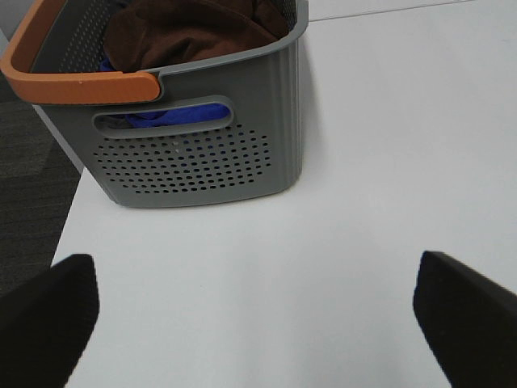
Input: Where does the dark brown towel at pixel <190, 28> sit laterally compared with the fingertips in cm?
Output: left 7.5 cm
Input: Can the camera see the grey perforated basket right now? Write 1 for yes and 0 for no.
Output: 1
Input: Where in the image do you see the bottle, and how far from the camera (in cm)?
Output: not found
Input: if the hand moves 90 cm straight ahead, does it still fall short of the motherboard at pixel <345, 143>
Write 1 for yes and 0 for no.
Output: not in frame
